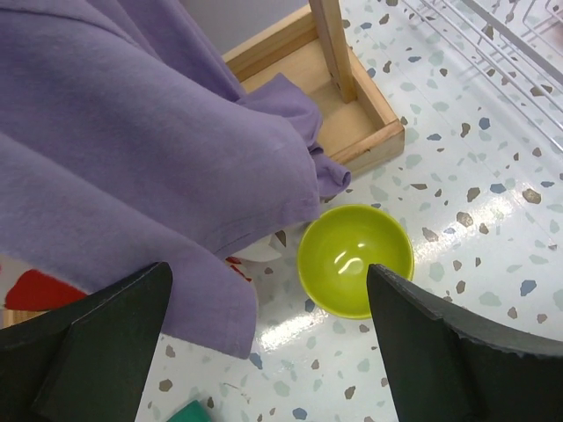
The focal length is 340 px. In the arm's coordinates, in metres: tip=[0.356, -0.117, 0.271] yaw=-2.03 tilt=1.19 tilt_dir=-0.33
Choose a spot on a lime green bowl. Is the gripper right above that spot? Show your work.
Lime green bowl: at (350, 237)
Where the gripper would land: (343, 302)
Error right in the image ~ 0.010 m
Error up in the image ~ 0.067 m
Image right, in the arm's axes = (cos(yaw), sin(yaw)) = (cos(-2.03), sin(-2.03)) = (-0.443, -0.896)
Image up, in the arm's axes = (-sin(yaw), cos(yaw)) = (0.896, -0.443)
Move = error right * image right + error up * image up = 0.010 * (-0.443, -0.896) + 0.067 * (0.896, -0.443) = (0.056, -0.039) m
Goal = tip + move = (0.356, -0.117) + (0.056, -0.039) = (0.412, -0.156) m
Distance to move = sqrt(0.056**2 + (-0.039)**2) = 0.068 m
Lined up (within 0.02 m)? 0.068 >= 0.02, so no
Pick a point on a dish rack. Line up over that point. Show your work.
Dish rack: at (513, 37)
Where the gripper would land: (343, 302)
Error right in the image ~ 0.174 m
Error up in the image ~ 0.219 m
Image right, in the arm's axes = (cos(yaw), sin(yaw)) = (cos(-2.03), sin(-2.03)) = (-0.443, -0.896)
Image up, in the arm's axes = (-sin(yaw), cos(yaw)) = (0.896, -0.443)
Move = error right * image right + error up * image up = 0.174 * (-0.443, -0.896) + 0.219 * (0.896, -0.443) = (0.119, -0.253) m
Goal = tip + move = (0.356, -0.117) + (0.119, -0.253) = (0.475, -0.370) m
Distance to move = sqrt(0.119**2 + (-0.253)**2) = 0.280 m
Lined up to begin with (within 0.02 m)? 0.280 >= 0.02, so no
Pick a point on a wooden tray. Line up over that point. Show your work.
Wooden tray: at (303, 47)
Where the gripper would land: (343, 302)
Error right in the image ~ -0.041 m
Error up in the image ~ 0.363 m
Image right, in the arm's axes = (cos(yaw), sin(yaw)) = (cos(-2.03), sin(-2.03)) = (-0.443, -0.896)
Image up, in the arm's axes = (-sin(yaw), cos(yaw)) = (0.896, -0.443)
Move = error right * image right + error up * image up = -0.041 * (-0.443, -0.896) + 0.363 * (0.896, -0.443) = (0.343, -0.124) m
Goal = tip + move = (0.356, -0.117) + (0.343, -0.124) = (0.699, -0.241) m
Distance to move = sqrt(0.343**2 + (-0.124)**2) = 0.365 m
Lined up to begin with (within 0.02 m)? 0.365 >= 0.02, so no
